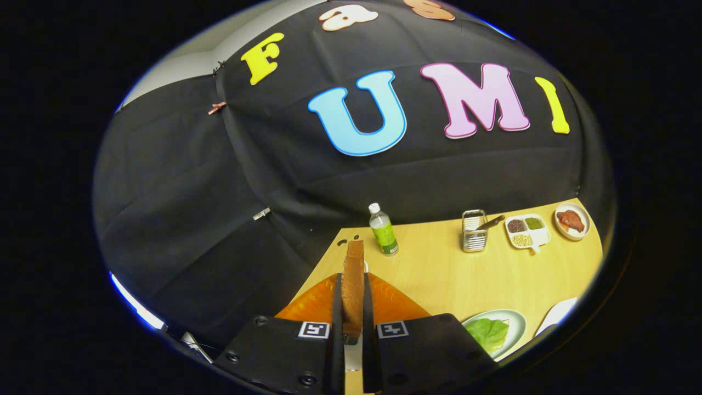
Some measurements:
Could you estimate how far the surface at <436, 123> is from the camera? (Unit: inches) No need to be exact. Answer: 19
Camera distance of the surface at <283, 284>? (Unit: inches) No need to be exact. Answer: 31
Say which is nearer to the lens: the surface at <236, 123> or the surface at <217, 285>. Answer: surface at <217, 285>
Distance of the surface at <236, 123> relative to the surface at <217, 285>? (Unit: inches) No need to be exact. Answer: 35
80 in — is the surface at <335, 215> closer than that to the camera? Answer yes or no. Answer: Yes
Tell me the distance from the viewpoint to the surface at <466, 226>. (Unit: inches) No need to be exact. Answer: 19
